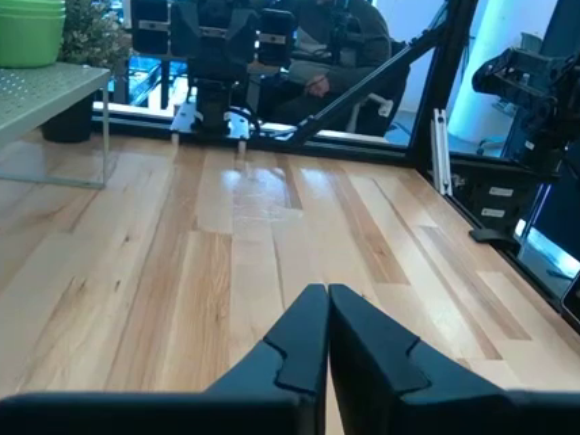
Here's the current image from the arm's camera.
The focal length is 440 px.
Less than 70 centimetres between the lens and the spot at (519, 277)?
Yes.
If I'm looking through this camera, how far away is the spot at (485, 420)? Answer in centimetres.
3.7 centimetres.
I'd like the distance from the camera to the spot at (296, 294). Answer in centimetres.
38.6 centimetres.
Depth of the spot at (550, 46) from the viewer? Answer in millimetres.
2650 millimetres.
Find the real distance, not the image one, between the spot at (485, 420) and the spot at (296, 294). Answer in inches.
13.9 inches.
